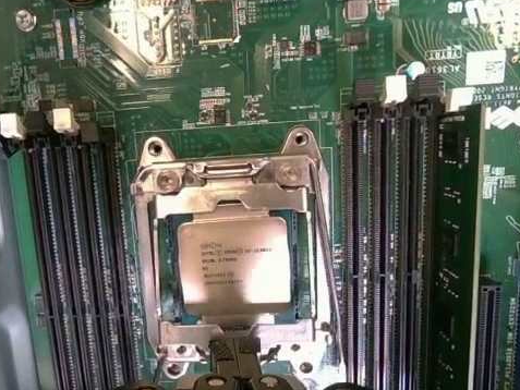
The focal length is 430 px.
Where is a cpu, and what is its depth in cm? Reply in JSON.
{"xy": [234, 266], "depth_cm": 16.6}
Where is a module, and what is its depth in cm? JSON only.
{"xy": [456, 251], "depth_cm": 14.5}
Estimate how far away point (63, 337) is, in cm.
18.5
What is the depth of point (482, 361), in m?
0.164
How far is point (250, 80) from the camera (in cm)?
16.2
